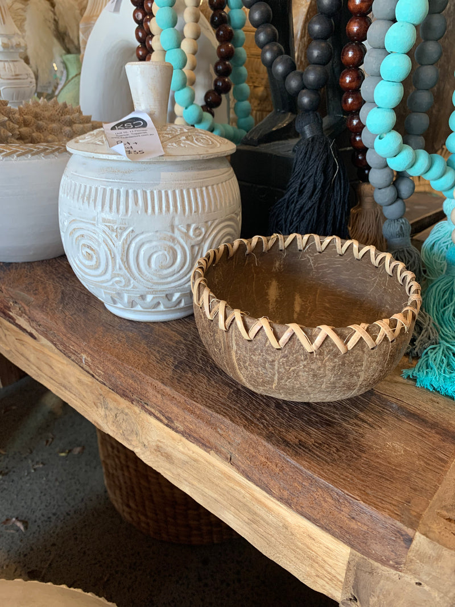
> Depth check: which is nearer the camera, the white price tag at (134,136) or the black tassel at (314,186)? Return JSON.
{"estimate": "white price tag"}
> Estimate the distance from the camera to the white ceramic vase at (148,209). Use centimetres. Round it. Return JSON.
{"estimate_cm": 46}
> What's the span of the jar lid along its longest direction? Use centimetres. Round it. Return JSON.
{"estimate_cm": 12}
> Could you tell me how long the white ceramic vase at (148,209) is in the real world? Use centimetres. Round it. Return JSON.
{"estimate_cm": 18}
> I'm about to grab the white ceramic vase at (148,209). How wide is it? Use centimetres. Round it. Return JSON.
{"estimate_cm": 13}
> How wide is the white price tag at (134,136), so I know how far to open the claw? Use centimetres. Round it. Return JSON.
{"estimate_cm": 4}
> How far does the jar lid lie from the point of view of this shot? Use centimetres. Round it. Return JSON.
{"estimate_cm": 46}
